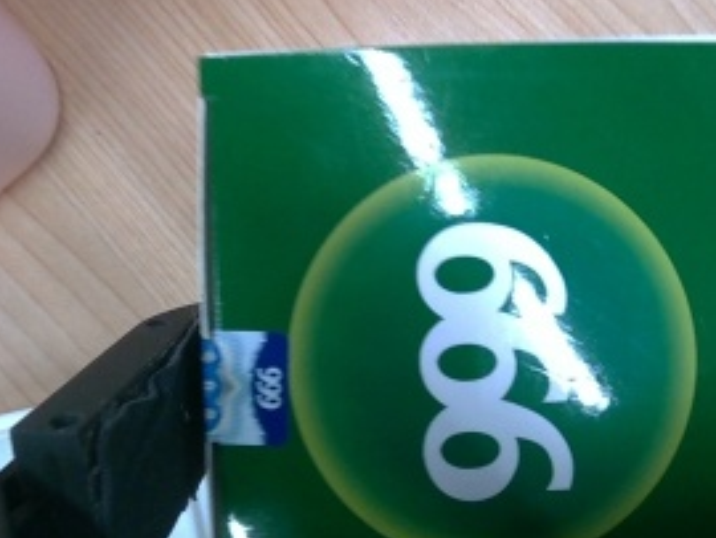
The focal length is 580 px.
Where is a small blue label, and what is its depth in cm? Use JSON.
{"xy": [245, 353], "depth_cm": 7.9}
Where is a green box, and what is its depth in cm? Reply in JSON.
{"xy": [486, 353], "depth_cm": 7.8}
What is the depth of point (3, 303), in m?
0.15
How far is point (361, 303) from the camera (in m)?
0.08
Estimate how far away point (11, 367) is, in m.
0.15
